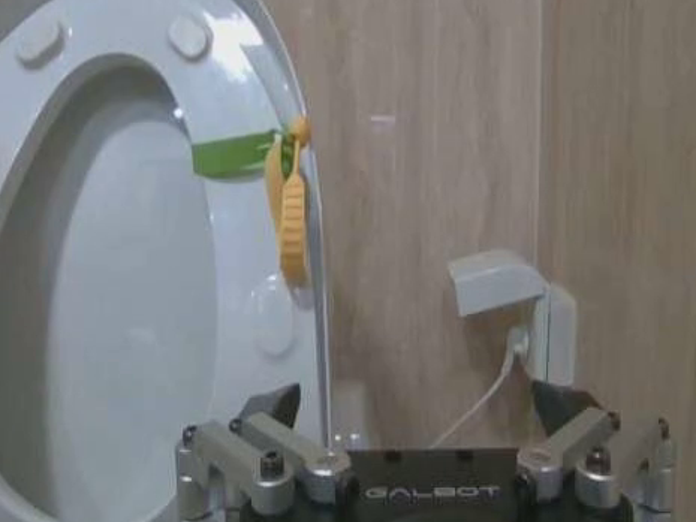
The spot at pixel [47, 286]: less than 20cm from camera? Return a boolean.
false
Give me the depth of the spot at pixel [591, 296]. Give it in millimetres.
616
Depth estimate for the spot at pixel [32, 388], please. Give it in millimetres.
459
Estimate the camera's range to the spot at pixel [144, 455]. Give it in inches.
18.1
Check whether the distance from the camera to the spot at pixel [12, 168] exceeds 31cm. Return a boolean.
true
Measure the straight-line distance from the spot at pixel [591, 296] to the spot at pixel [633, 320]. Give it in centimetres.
10.2
